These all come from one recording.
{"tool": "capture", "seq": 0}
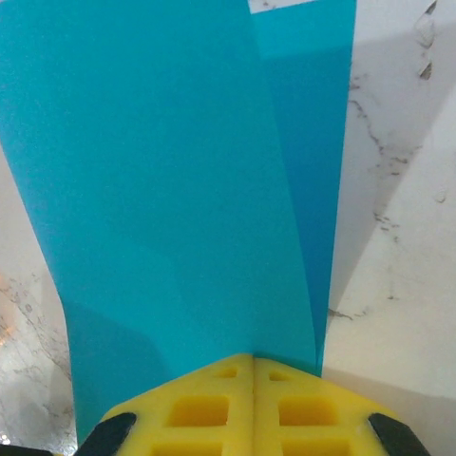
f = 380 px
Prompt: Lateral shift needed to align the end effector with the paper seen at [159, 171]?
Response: Left: 2.4 cm

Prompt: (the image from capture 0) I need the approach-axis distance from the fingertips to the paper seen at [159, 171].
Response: 2.1 cm

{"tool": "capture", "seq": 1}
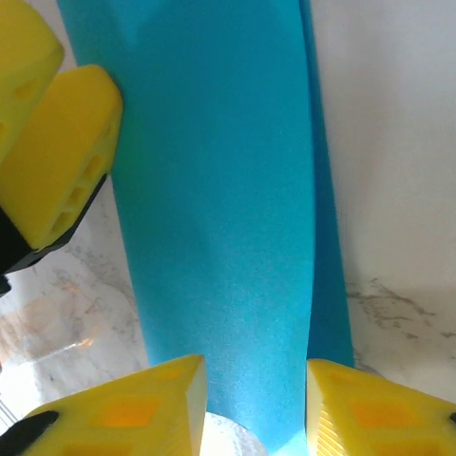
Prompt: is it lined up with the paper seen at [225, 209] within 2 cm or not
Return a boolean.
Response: False

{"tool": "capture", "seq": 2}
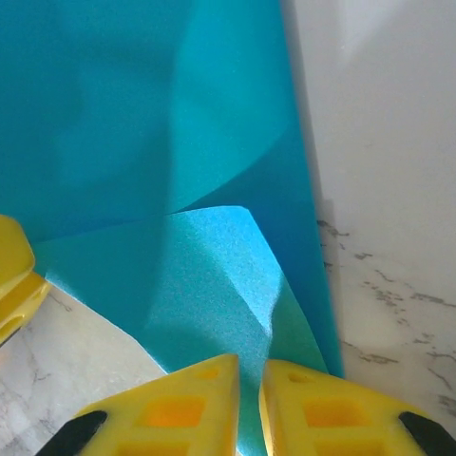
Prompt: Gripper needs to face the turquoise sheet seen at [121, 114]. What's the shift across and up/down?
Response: Left: 3.8 cm / up: 5.8 cm

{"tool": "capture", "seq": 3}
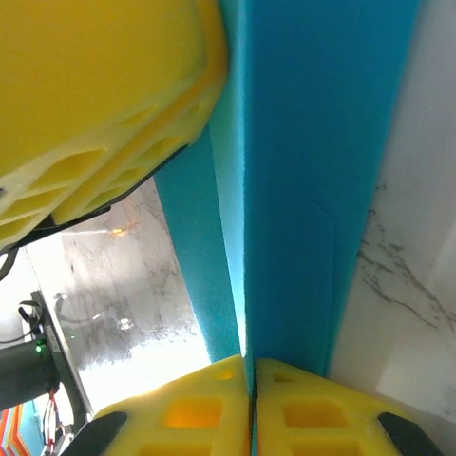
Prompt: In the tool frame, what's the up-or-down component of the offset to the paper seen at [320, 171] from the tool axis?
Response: Up: 5.3 cm

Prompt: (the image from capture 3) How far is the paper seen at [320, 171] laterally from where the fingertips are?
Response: Right: 1.2 cm

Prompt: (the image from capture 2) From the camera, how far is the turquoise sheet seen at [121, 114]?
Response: 10.3 cm

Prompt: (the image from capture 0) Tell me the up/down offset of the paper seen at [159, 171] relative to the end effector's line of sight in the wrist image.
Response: Up: 4.6 cm

